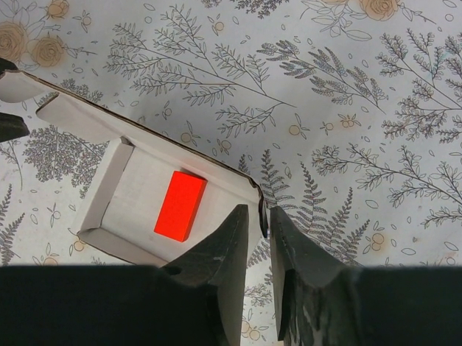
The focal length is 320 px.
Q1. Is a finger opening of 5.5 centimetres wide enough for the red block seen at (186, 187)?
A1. Yes.

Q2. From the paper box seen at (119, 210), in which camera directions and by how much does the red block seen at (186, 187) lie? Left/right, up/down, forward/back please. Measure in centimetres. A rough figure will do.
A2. Right: 6 centimetres, up: 2 centimetres, back: 2 centimetres.

